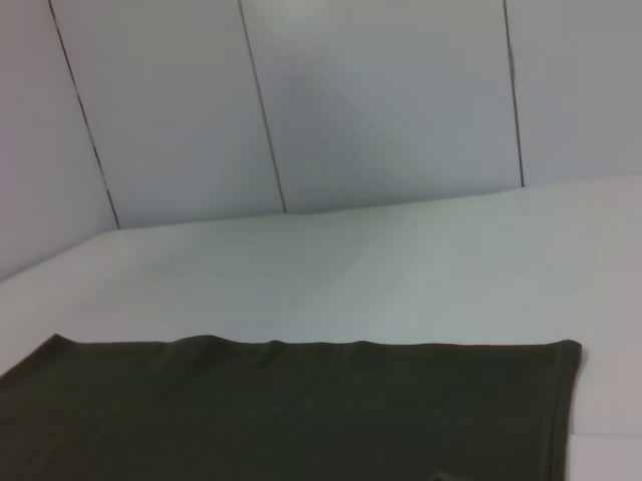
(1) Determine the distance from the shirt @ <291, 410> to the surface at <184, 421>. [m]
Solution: 0.083
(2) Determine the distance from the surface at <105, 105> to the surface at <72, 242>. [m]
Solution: 0.256
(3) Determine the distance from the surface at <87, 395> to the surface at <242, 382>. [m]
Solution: 0.143
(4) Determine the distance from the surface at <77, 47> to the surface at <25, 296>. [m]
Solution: 0.469
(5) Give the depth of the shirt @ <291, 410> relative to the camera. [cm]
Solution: 44.0
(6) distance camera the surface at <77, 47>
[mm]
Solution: 1084
